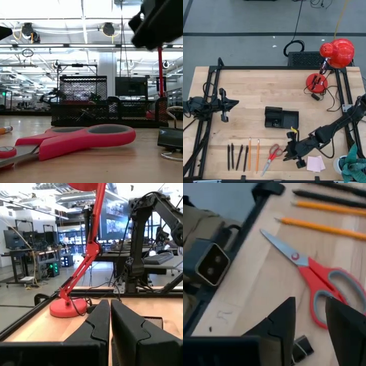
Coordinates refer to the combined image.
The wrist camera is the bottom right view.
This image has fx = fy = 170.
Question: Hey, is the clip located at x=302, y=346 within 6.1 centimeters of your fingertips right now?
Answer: No.

